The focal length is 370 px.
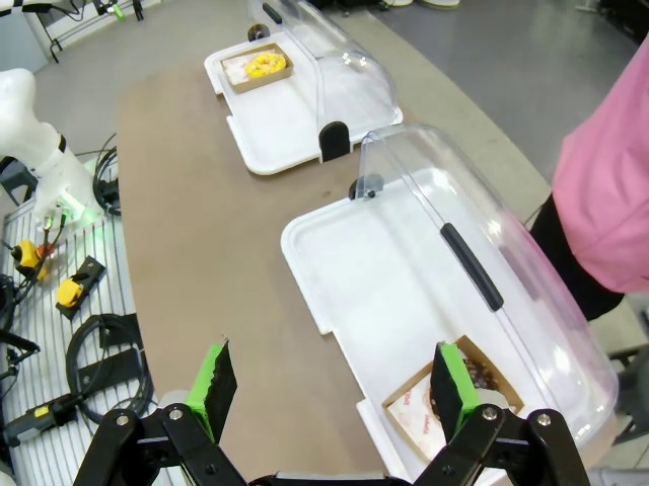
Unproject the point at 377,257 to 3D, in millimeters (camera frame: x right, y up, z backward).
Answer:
(78, -9, -536)

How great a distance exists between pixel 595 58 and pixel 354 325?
3.421 m

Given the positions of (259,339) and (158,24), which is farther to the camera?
(158,24)

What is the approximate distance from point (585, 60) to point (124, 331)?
349.9 centimetres

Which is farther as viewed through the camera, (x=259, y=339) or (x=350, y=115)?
(x=350, y=115)

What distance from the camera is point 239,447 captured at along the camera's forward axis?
0.423 metres

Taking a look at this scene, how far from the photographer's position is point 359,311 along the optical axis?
19.67 inches

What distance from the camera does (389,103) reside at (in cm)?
60.8

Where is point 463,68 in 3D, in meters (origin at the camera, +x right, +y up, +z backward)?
(0.932, 1.225, -2.124)

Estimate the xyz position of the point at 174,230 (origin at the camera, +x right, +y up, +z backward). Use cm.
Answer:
(-25.3, 3.5, -58.5)

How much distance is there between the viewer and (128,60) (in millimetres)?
2494

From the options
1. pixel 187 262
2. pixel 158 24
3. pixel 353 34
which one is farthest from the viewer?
pixel 158 24

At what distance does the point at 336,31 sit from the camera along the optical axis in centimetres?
54.2

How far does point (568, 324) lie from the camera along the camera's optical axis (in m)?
0.299

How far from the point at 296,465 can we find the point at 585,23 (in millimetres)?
4414

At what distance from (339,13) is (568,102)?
1886 mm

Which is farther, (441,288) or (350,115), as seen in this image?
(350,115)

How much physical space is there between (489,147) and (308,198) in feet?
5.158

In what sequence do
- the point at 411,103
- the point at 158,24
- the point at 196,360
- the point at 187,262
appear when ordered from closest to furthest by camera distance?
1. the point at 196,360
2. the point at 187,262
3. the point at 411,103
4. the point at 158,24

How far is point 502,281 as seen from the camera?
0.305 metres

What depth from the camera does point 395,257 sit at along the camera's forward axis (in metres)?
0.535

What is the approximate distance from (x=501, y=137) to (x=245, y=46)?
157.5cm

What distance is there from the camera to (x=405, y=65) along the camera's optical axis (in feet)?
7.061
